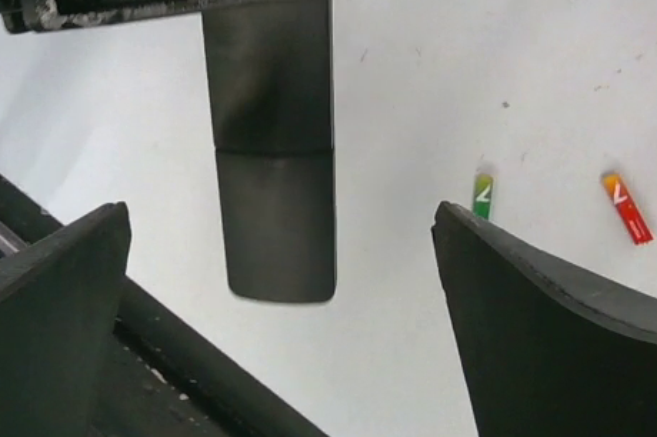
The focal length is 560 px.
| side offset the red-orange battery at pixel (616, 190) | 200 mm to the right |
| end effector lateral offset to the green battery at pixel (483, 192) | 128 mm to the right |
| viewer distance to the red-orange battery at pixel (616, 190) | 332 mm |
